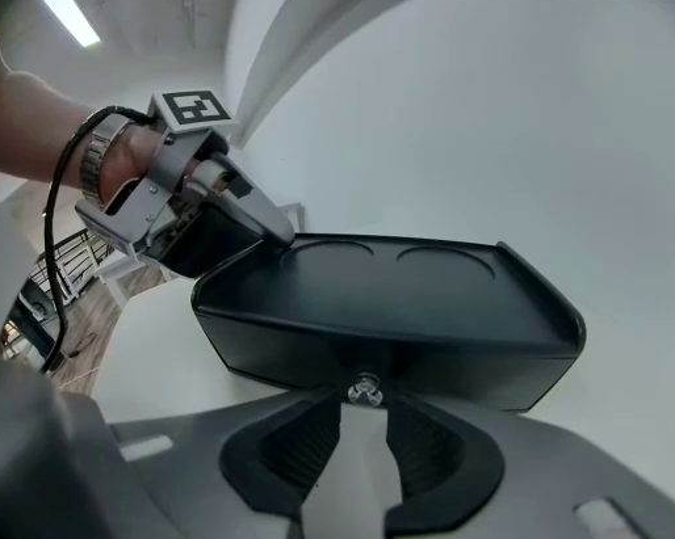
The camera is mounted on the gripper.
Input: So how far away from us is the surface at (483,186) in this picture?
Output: around 259 millimeters
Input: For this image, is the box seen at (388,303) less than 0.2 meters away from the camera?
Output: yes
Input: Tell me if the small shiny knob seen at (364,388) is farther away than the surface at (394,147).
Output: no
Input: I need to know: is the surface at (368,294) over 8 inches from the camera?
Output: no
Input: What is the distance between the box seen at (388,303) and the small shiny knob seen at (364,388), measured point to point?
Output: around 48 millimeters
